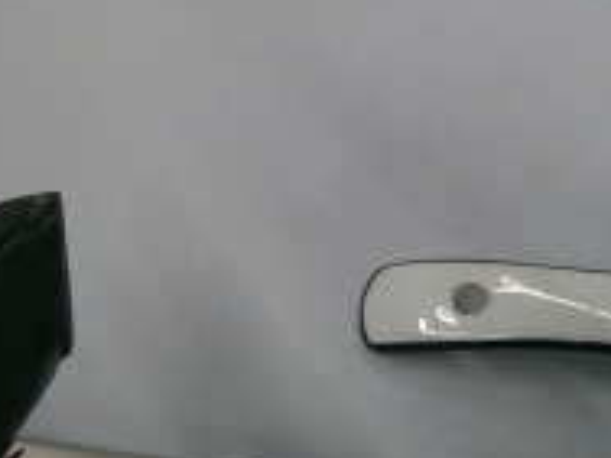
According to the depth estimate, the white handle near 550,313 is 11.6 cm from the camera.
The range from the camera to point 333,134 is 15.4 cm.
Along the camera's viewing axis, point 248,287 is 13.7 cm out.
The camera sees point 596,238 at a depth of 13.4 cm.
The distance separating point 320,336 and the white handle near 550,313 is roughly 4.1 cm.
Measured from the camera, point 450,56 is 16.3 cm away.
